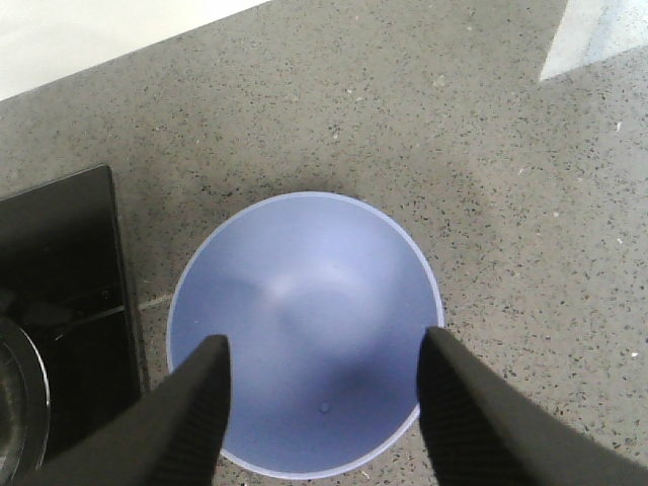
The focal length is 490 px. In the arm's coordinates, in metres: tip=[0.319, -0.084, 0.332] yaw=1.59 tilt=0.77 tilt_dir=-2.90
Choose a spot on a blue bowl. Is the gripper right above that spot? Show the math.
Blue bowl: at (320, 291)
Where the gripper would land: (394, 404)
Offset right in the picture ≈ -0.048 m
Offset up in the picture ≈ 0.076 m
Picture right, in the arm's axes = (cos(yaw), sin(yaw)) = (cos(1.59), sin(1.59)) = (-0.019, 1.000)
Picture up, in the arm's axes = (-sin(yaw), cos(yaw)) = (-1.000, -0.019)
Move = offset right × picture right + offset up × picture up = -0.048 × (-0.019, 1.000) + 0.076 × (-1.000, -0.019) = (-0.075, -0.049) m
Target = tip + move = (0.319, -0.084) + (-0.075, -0.049) = (0.244, -0.133) m
Distance to move = √((-0.075)² + (-0.049)²) = 0.090 m
Lined up (within 0.02 m)? 0.090 ≥ 0.02, so no
